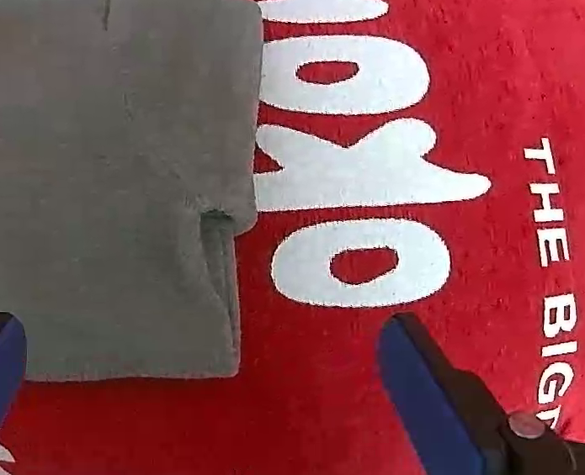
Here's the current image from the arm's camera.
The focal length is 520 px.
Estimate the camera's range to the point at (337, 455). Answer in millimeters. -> 333 mm
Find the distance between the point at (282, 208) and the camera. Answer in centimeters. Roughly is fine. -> 33 cm
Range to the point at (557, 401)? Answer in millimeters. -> 350 mm
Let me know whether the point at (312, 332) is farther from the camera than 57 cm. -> no
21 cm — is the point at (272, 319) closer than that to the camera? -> no
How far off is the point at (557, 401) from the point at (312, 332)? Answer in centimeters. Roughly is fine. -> 21 cm
